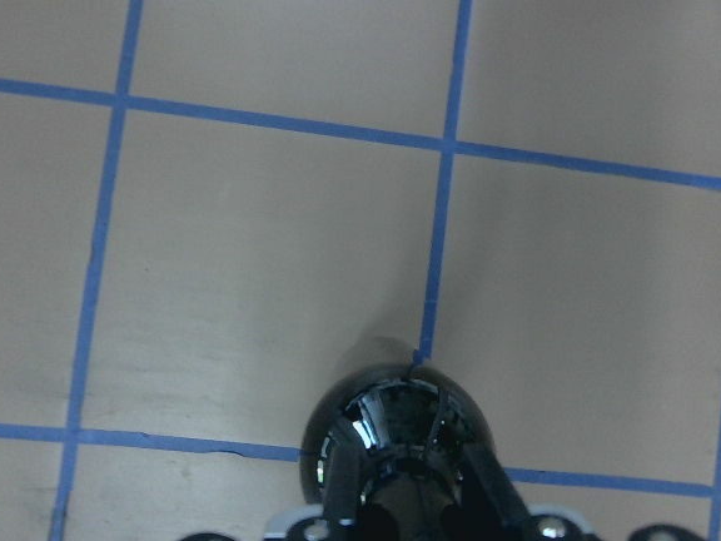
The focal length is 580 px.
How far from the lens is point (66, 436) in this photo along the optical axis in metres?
0.406

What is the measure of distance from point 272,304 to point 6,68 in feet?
0.824

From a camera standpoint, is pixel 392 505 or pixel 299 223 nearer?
pixel 392 505

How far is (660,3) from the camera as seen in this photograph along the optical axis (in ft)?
1.473

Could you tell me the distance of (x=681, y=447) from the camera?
43.8 cm

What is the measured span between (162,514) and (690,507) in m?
0.393

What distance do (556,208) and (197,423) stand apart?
30.8cm

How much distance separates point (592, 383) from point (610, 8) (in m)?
0.291

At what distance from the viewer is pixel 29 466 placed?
404 mm

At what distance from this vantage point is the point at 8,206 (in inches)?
16.08

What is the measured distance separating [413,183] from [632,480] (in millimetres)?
279

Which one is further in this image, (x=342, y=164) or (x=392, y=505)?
(x=342, y=164)

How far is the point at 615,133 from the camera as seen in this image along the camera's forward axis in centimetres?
44.3

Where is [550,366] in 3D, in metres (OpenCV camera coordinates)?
(0.142, 0.072, 0.433)

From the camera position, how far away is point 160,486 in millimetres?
410

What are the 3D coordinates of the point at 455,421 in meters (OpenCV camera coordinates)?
(0.032, 0.051, 0.196)

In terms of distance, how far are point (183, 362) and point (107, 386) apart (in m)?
0.055

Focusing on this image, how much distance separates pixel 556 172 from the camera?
438 millimetres

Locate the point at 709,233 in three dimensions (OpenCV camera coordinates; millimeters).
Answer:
(271, -29, 446)

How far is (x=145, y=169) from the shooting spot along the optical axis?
1.365 feet
